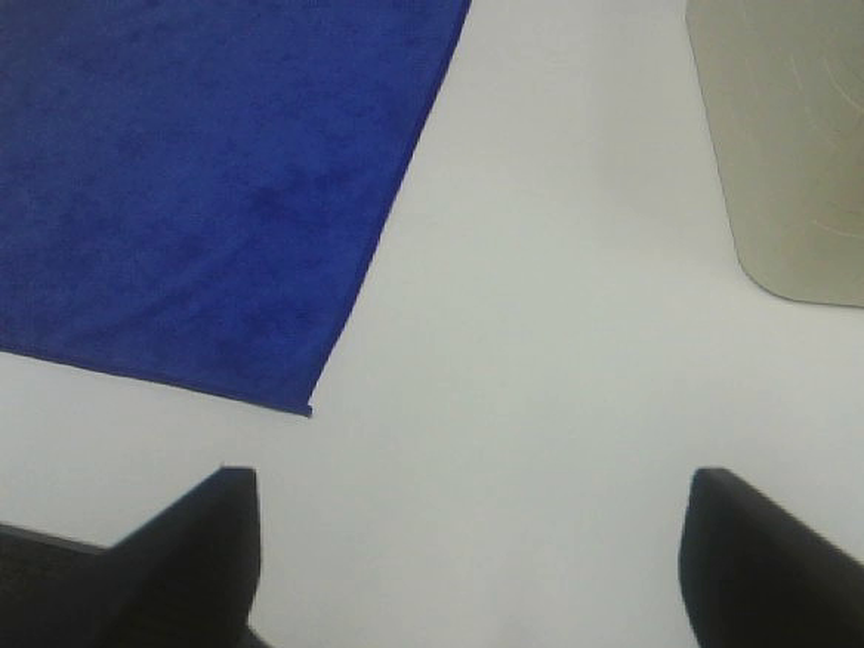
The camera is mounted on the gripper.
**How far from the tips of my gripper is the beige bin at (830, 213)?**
0.29 meters

